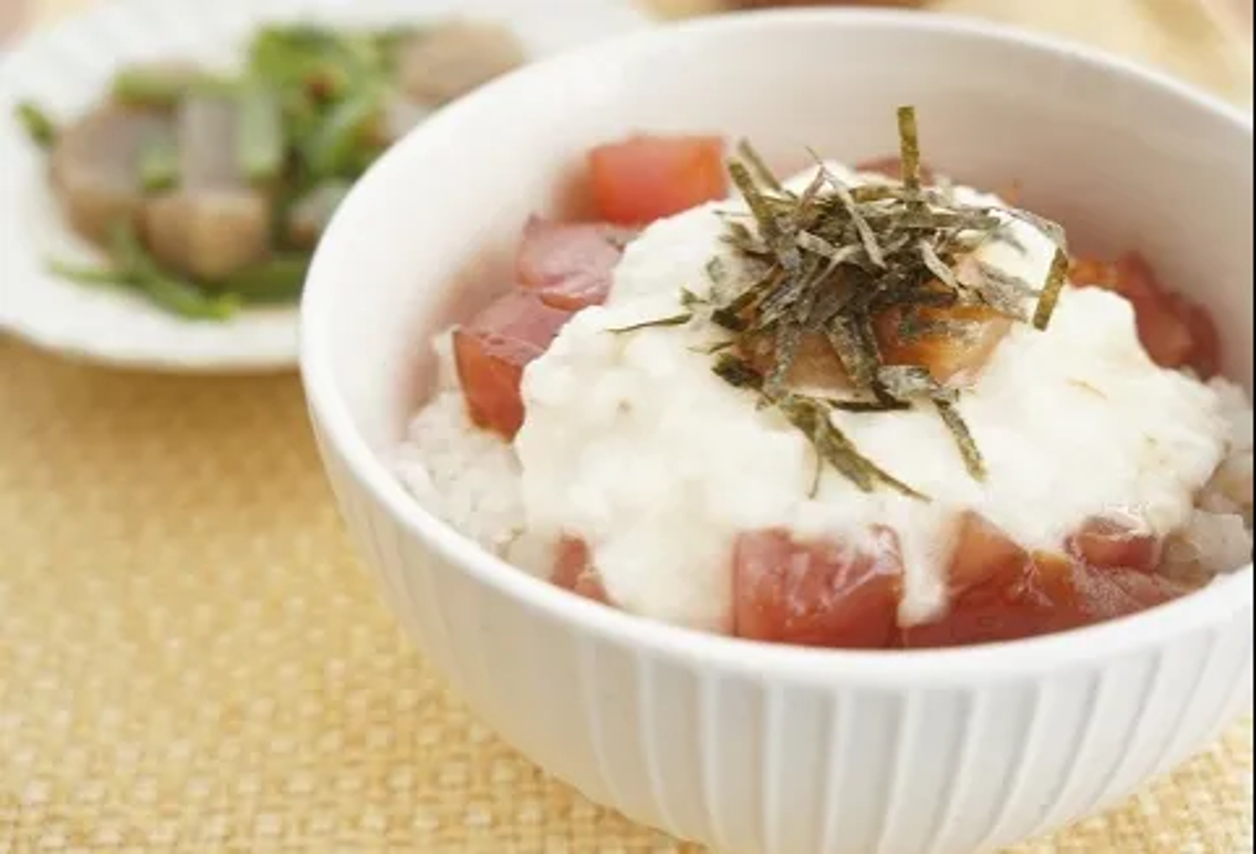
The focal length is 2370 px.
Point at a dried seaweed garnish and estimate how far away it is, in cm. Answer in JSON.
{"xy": [852, 296], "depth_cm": 29.3}
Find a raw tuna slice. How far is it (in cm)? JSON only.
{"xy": [816, 591], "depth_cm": 26.8}
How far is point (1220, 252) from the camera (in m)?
0.332
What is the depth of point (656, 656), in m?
0.248
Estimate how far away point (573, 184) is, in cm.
34.4
